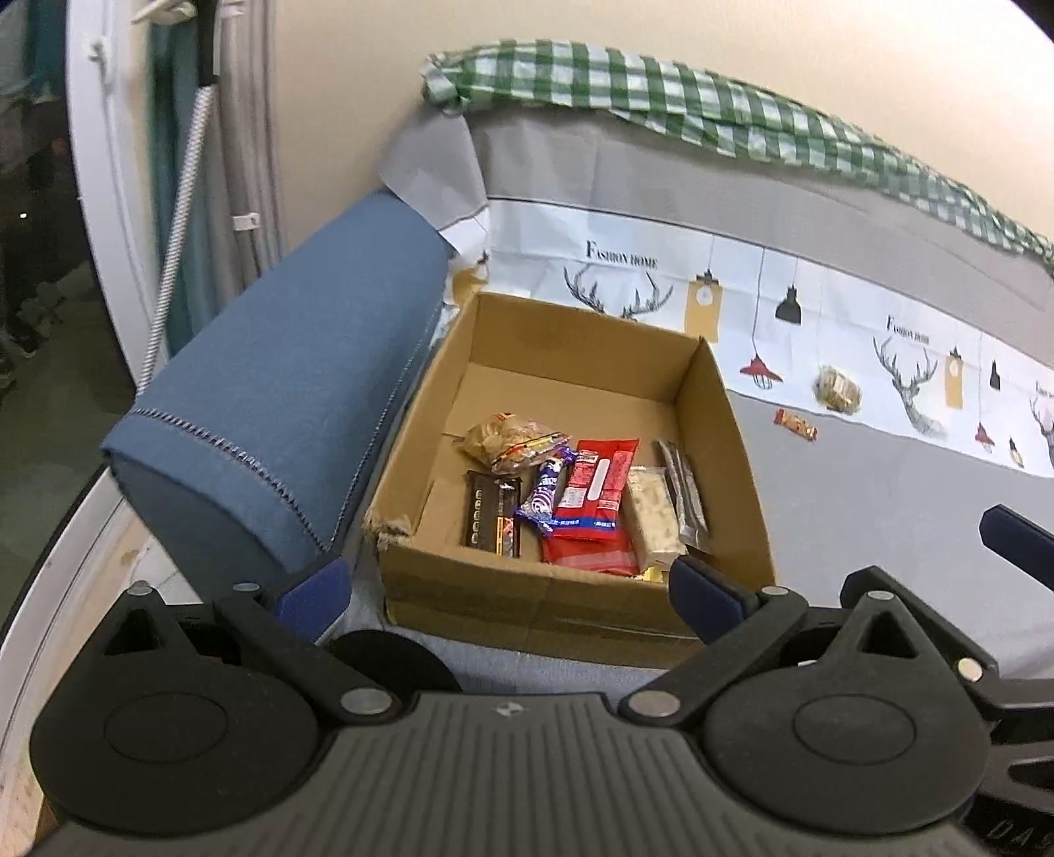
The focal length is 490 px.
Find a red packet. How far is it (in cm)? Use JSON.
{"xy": [593, 495], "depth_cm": 41.3}
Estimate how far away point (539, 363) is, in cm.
55.2
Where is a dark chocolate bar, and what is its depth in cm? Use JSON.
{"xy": [495, 521], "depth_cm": 38.9}
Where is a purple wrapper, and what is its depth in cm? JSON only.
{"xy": [544, 495], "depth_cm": 40.5}
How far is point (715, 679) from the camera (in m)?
0.063
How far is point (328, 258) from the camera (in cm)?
47.3
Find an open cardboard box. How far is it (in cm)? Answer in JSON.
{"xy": [527, 607], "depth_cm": 30.0}
